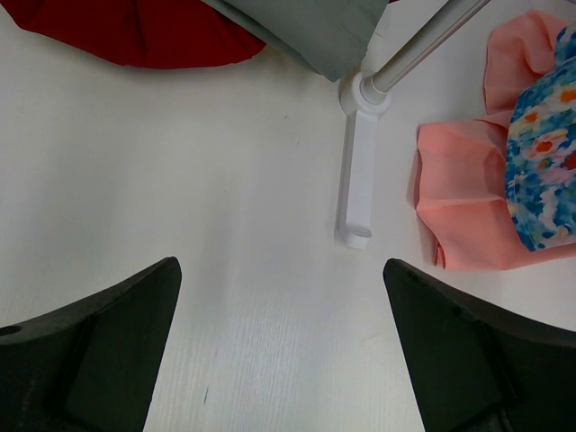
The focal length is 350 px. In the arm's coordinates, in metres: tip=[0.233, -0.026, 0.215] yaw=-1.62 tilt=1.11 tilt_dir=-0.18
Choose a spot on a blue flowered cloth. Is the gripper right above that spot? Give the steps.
Blue flowered cloth: pixel (541, 152)
Going straight down, the gripper lands at: (230, 284)
Error right in the image ~ 0.306 m
Error up in the image ~ 0.139 m
Image right, in the arm's axes = (cos(yaw), sin(yaw)) = (cos(-1.62), sin(-1.62)) = (-0.049, -0.999)
Image up, in the arm's axes = (-sin(yaw), cos(yaw)) = (0.999, -0.049)
Move = error right * image right + error up * image up = 0.306 * (-0.049, -0.999) + 0.139 * (0.999, -0.049) = (0.124, -0.313) m
New position = tip + move = (0.233, -0.026) + (0.124, -0.313) = (0.357, -0.339) m
Distance to move = sqrt(0.124**2 + (-0.313)**2) = 0.337 m
Lined up (within 0.02 m)? 0.337 >= 0.02, so no
